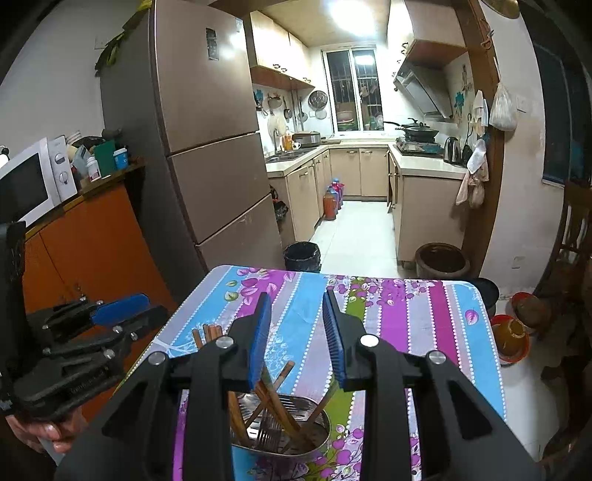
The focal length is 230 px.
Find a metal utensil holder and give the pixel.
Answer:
(322, 418)

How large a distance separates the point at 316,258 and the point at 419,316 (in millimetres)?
1161

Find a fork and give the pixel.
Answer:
(266, 426)

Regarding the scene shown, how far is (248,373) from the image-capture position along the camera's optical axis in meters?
0.065

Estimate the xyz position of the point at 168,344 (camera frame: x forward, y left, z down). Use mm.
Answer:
(445, 311, 242)

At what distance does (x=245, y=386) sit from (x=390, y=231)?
7.859 feet

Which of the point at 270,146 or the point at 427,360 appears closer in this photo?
the point at 427,360

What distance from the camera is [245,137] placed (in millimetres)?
970

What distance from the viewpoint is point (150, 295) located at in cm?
84.5

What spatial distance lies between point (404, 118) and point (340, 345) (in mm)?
3368

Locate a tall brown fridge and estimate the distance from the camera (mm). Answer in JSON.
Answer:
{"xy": [207, 148], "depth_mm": 777}

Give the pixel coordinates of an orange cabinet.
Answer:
(96, 251)

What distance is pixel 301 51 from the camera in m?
2.134

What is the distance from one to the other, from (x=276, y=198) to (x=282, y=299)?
126.8cm

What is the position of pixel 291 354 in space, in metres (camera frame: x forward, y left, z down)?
(0.408, 0.013, 0.214)

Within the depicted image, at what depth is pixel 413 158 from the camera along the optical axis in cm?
155.2

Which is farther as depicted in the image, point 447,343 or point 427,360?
point 447,343

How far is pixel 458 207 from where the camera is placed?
125.3 centimetres

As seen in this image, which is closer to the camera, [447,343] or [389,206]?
[447,343]

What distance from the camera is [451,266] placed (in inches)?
51.47

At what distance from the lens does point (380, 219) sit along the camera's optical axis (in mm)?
2505
